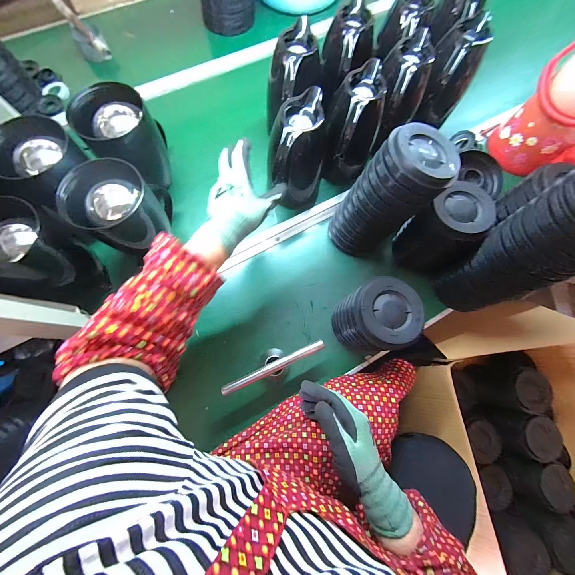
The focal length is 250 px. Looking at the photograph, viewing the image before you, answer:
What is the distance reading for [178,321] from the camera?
31.0 cm

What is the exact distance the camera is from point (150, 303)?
11.46 inches

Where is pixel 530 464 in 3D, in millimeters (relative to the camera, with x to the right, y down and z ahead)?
(675, 493, 683)

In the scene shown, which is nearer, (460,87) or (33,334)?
(33,334)

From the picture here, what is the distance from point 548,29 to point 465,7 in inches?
20.26

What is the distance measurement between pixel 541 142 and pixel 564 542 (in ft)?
3.340

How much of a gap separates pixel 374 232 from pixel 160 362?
447 mm

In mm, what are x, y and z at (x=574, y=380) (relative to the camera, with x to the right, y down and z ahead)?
(799, 258, 682)

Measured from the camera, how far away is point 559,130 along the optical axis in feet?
1.776

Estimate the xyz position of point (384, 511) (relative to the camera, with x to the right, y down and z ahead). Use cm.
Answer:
(12.0, 27.5, 30.2)

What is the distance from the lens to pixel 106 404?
0.217m

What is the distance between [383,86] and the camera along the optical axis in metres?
0.465

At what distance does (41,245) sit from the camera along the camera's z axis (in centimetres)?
43.2

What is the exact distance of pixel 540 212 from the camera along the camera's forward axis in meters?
0.337

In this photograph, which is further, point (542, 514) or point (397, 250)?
point (542, 514)

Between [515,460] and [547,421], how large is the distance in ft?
0.476

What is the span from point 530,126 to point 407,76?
36.0 centimetres

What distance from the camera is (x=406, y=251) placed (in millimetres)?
572

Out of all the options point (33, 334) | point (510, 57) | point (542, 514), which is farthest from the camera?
point (510, 57)

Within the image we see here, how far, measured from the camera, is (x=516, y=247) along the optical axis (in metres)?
0.376

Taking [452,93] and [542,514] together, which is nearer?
[452,93]

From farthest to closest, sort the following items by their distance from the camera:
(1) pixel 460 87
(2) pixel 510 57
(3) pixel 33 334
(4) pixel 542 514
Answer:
(2) pixel 510 57, (4) pixel 542 514, (1) pixel 460 87, (3) pixel 33 334

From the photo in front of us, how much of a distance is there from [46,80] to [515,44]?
143.1cm
